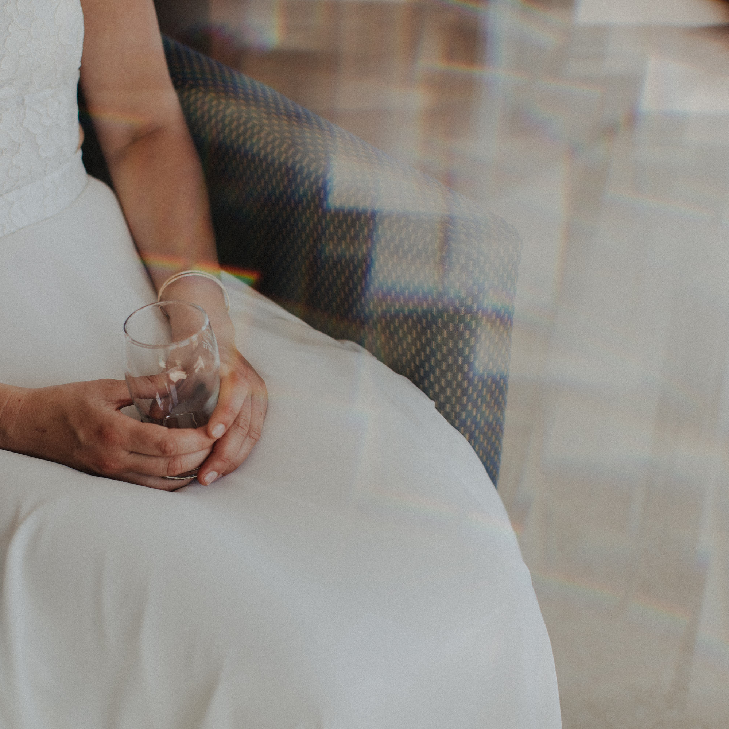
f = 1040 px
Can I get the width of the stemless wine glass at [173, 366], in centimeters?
Just about 6.4 cm.

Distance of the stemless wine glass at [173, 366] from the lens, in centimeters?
Looks like 69.9 cm.

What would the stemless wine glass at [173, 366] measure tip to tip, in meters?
It measures roughly 0.121 m.

